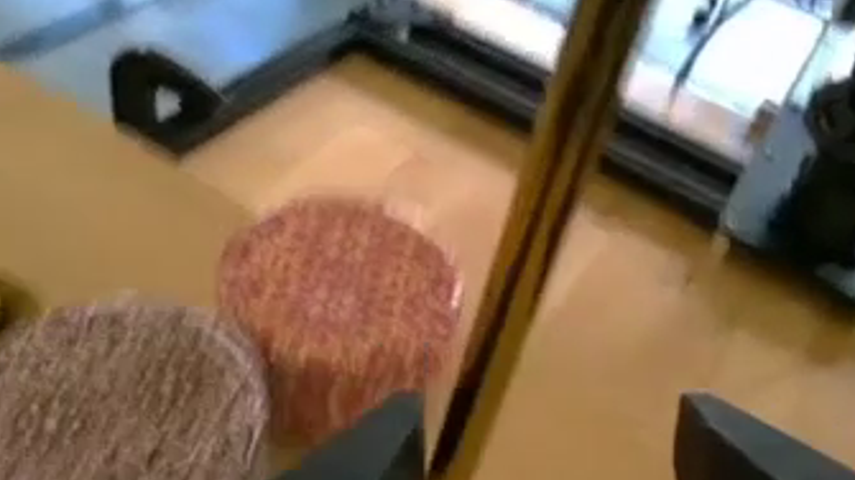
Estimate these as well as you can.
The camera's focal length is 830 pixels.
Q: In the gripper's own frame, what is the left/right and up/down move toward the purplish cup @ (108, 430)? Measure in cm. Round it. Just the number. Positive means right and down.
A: -8, 3
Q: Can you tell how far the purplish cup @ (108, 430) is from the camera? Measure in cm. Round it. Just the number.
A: 17
